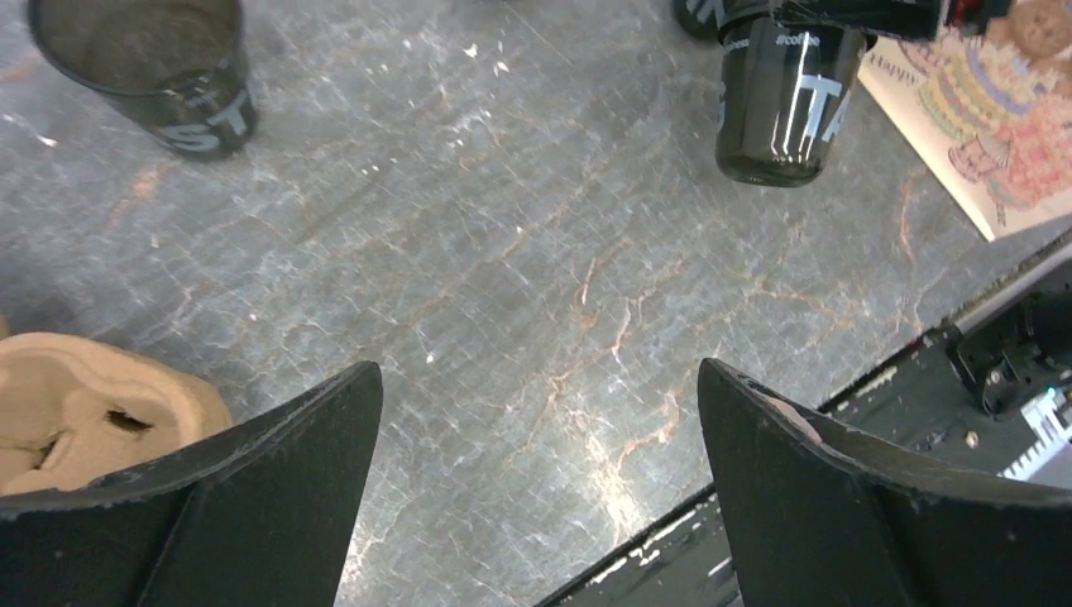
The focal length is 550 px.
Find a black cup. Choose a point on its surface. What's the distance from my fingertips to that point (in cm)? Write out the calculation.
Where the fingertips would meet: pixel (537, 373), depth ≈ 14.9 cm
Black cup: pixel (790, 68), depth ≈ 30.0 cm
Ahead = object depth - fingertip depth = 30.0 - 14.9 = 15.1 cm
Right of the fingertips ≈ 13.8 cm
Down from the fingertips ≈ -14.9 cm
Total distance = √(ahead² + right² + down²) = √(15.1² + 13.8² + (-14.9)²) = 25.3 cm
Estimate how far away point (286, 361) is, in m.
0.323
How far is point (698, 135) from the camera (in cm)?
43.2
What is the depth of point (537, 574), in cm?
32.9
